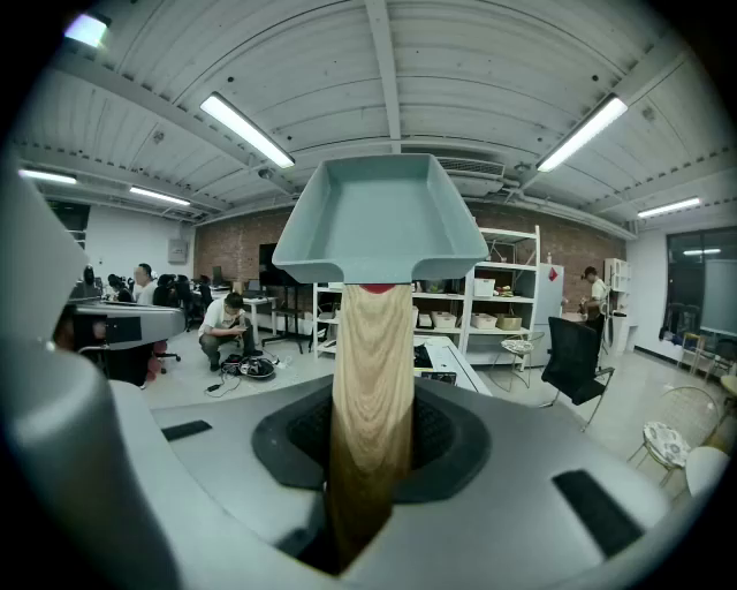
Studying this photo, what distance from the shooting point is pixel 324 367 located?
7.059 ft

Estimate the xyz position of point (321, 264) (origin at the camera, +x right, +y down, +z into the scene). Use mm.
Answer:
(-36, -19, 121)

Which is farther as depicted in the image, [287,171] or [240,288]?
[240,288]

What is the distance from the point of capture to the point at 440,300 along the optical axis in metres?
2.585

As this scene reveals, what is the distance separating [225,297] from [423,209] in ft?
7.752

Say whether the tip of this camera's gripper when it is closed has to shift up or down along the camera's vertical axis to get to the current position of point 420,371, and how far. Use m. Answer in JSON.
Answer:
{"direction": "down", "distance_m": 0.244}

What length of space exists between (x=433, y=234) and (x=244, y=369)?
7.486 ft

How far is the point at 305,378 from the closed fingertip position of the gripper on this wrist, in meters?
2.147

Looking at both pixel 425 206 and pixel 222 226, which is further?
pixel 222 226

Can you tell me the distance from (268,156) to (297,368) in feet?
8.477

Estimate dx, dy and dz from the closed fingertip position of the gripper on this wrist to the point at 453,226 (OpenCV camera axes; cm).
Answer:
(8.2, -11.3, 4.2)

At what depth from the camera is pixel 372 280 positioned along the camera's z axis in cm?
10.7

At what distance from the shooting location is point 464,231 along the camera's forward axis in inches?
5.31

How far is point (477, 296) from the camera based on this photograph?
1.902m

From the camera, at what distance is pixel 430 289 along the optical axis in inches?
82.99

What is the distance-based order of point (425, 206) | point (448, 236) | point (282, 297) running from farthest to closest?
point (282, 297) > point (425, 206) > point (448, 236)

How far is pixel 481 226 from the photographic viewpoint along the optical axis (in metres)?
2.394

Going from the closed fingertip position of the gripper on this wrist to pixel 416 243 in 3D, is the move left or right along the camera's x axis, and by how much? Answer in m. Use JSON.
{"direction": "right", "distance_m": 0.047}

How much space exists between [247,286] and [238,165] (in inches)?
93.30

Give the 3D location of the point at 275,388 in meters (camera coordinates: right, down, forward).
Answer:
(-1.041, 1.053, 1.587)

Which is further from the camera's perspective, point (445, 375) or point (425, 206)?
point (445, 375)

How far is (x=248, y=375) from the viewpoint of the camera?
1.591 m

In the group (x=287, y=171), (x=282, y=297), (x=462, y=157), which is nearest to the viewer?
(x=462, y=157)

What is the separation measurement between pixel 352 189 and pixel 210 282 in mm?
5171

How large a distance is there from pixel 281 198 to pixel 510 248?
13.889ft

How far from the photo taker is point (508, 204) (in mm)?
2174

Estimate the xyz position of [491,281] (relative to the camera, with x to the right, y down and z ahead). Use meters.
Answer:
(1.391, -0.110, 1.814)
